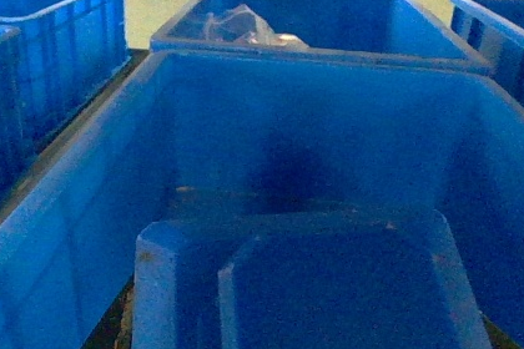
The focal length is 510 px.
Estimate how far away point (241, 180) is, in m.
0.549
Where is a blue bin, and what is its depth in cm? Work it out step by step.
Location: (320, 320)
Edge pixels: (134, 331), (484, 331)
Size in pixels = 484 - 134 = 350 px
Actual size ~ 4.6 cm
Depth = focal length * actual size / size in pixels = 510 * 4.6 / 350 = 6.7 cm
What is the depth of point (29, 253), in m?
0.231
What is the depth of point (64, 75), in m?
0.712
